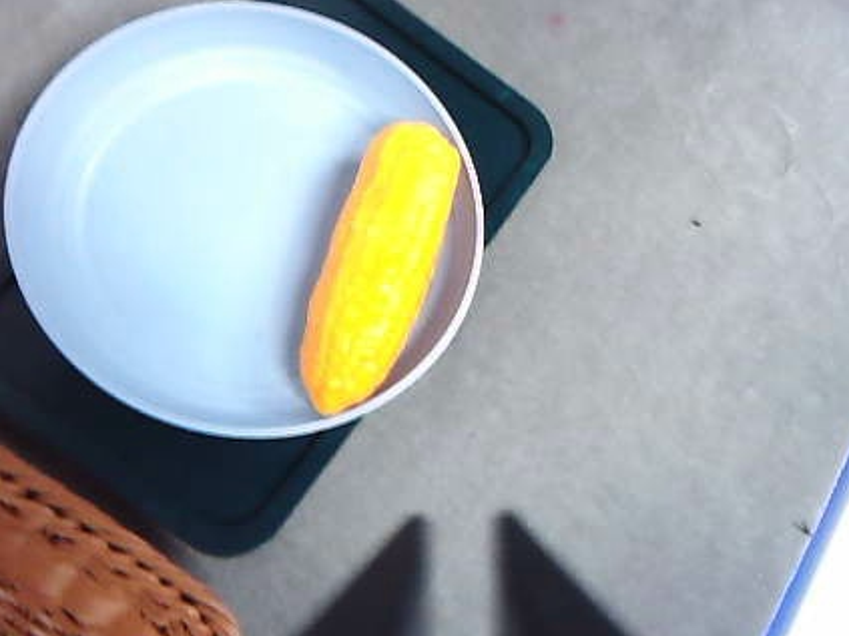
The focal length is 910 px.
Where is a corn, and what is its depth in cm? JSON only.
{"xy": [388, 237], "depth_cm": 39.4}
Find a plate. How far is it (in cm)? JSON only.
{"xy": [187, 157], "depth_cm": 42.8}
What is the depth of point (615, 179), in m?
0.485
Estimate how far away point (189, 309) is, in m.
0.407
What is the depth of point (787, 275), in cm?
49.3
